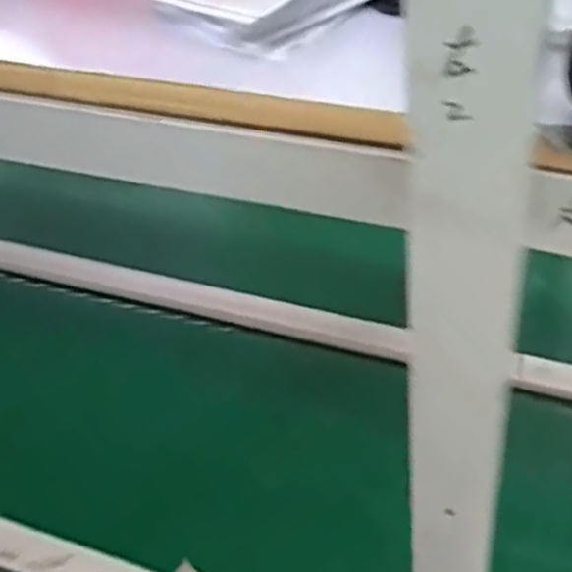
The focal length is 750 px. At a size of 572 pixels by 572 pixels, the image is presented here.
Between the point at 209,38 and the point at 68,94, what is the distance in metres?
0.069

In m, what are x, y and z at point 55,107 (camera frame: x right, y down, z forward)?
(-0.106, -0.084, 0.350)

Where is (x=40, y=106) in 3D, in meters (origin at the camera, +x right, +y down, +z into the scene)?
(-0.115, -0.085, 0.355)

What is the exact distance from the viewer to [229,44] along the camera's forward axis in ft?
1.104

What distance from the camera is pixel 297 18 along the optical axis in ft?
1.129

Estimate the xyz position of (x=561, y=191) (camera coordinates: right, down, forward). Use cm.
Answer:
(10.7, -3.6, 27.8)

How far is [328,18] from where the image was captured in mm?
351

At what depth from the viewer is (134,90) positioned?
1.075ft

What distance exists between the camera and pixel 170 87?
1.053 ft

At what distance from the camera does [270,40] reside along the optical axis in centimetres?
34.3

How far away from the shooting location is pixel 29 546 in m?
0.791

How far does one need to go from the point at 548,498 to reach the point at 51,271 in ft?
2.325

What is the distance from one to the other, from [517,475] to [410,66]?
65.0 centimetres

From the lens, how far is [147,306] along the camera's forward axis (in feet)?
3.305

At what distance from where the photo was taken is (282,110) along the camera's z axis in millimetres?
304

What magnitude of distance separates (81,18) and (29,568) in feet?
1.836

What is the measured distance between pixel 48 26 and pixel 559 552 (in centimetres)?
64.4
